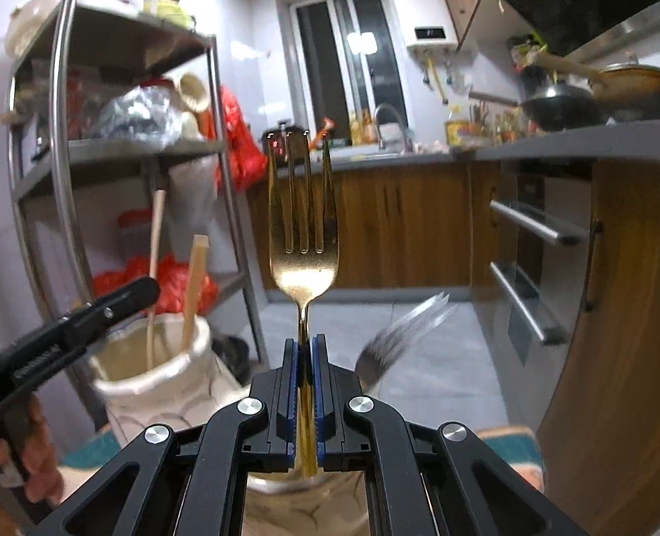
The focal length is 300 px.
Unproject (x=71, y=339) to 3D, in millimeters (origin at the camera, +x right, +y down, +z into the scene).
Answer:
(-106, 29, 88)

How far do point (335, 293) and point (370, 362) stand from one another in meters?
1.565

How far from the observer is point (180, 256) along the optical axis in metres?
1.080

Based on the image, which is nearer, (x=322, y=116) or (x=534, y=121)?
(x=534, y=121)

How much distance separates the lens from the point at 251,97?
1.681m

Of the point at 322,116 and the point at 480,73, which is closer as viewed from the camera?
the point at 480,73

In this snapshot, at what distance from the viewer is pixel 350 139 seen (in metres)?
1.983

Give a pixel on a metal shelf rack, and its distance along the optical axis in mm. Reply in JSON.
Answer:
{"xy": [62, 146], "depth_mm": 327}

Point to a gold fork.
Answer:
(304, 225)

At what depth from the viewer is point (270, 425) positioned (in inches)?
2.82

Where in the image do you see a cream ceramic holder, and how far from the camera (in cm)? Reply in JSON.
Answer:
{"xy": [159, 381], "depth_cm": 11.7}

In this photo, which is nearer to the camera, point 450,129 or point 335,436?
point 335,436

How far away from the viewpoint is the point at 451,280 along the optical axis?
4.918 feet

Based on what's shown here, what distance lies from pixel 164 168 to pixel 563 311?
123.8 centimetres

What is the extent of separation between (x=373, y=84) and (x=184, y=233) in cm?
167.3

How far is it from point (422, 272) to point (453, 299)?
0.235m

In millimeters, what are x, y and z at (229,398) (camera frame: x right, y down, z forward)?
(-54, 72, 147)

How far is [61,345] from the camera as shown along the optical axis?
81 millimetres

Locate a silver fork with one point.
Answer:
(404, 337)

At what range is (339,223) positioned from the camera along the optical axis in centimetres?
154.8

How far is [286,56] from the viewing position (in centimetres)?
171.3
